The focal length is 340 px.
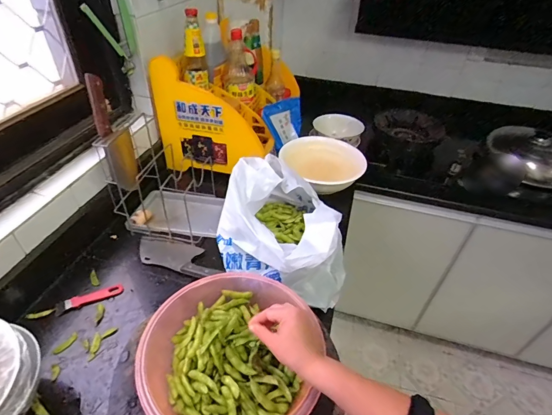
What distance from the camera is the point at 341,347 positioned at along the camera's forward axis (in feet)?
4.71

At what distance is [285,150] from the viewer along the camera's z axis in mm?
1047

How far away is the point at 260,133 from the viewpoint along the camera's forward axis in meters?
1.15

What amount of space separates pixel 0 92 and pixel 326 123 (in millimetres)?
944

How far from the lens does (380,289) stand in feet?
5.27

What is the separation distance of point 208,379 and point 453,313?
4.391 ft

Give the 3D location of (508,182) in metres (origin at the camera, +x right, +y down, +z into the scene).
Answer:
(0.790, -0.086, 1.166)

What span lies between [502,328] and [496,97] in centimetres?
100.9

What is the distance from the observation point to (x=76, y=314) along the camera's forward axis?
66.6 cm

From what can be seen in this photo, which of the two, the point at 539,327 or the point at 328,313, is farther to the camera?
the point at 539,327

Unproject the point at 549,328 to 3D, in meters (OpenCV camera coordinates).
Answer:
(1.083, 0.479, 1.367)

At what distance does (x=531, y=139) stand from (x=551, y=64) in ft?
1.27

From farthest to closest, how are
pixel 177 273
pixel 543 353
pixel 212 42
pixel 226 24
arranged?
pixel 543 353 > pixel 226 24 > pixel 212 42 > pixel 177 273

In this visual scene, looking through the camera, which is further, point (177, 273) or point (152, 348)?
point (177, 273)

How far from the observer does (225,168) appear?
102.2cm

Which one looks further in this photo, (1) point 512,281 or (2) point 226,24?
(1) point 512,281

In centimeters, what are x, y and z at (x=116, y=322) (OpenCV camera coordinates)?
(-31.6, 22.7, 66.1)

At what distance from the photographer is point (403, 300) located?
1.57 meters

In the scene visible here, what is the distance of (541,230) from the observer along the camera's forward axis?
1060mm

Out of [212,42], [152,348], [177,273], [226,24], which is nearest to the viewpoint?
[152,348]

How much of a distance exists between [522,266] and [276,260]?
42.05 inches

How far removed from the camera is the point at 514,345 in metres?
1.45

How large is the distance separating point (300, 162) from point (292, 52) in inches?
30.50
